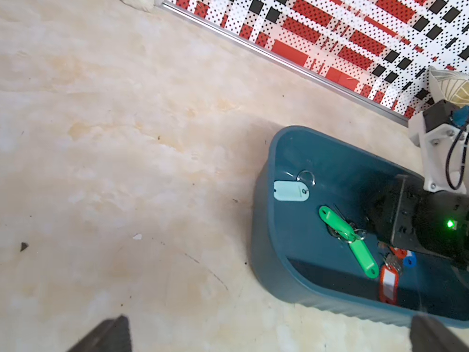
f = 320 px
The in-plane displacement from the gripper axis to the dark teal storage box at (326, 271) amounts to 6.2 cm to the right and 16.1 cm down.
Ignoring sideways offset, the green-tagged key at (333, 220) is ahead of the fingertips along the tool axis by 23.0 cm.
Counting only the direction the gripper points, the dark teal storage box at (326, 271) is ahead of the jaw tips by 18.1 cm.
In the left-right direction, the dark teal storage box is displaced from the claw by 6.2 cm to the right.
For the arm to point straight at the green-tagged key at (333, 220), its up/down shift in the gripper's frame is 13.8 cm down.
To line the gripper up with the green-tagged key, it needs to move 7.6 cm to the right.
